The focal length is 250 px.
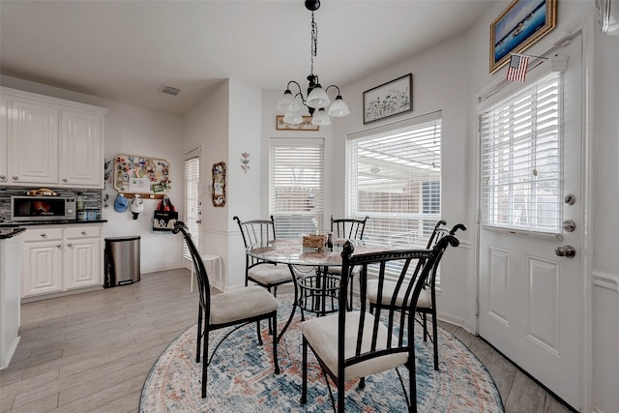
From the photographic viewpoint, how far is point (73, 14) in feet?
7.37

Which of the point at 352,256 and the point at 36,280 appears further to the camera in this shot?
the point at 36,280

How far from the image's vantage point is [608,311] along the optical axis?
130cm

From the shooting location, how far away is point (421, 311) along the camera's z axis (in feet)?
5.99

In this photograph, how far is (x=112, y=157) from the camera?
4.11 m

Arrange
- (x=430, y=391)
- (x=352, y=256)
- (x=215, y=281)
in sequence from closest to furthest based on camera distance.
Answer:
(x=352, y=256)
(x=430, y=391)
(x=215, y=281)

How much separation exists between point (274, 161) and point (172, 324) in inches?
94.4

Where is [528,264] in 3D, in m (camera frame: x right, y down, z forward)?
(1.54, 0.41, 1.78)

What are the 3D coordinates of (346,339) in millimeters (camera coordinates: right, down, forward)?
(185, 664, 1263)

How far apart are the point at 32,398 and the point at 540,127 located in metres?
3.69

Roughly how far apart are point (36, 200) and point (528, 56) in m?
5.37

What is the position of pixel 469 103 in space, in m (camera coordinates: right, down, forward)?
(1.53, -0.98, 2.42)

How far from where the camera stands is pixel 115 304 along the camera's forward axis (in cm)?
306

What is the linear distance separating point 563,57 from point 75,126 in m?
5.11

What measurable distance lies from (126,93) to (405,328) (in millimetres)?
4905

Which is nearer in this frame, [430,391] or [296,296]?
[430,391]

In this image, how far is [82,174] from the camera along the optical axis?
3555 mm

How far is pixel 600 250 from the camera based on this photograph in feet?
4.41

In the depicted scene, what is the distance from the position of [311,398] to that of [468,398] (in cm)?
95

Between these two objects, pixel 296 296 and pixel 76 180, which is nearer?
pixel 296 296

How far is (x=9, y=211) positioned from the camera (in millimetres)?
3234

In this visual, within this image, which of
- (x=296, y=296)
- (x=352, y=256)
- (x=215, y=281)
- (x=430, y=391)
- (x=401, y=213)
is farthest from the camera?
(x=215, y=281)

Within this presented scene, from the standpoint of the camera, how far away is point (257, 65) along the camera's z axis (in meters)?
3.09
